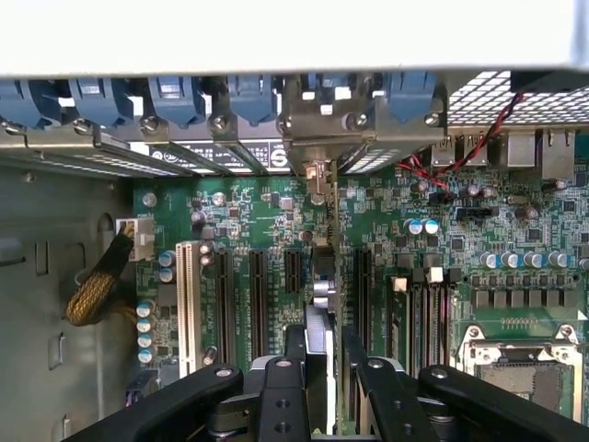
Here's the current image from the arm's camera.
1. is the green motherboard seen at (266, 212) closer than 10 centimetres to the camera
no
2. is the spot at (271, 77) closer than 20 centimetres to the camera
yes
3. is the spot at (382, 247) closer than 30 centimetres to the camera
yes
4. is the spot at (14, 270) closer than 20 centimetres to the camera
yes
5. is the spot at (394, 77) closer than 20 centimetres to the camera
yes
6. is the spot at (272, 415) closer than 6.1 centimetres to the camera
no
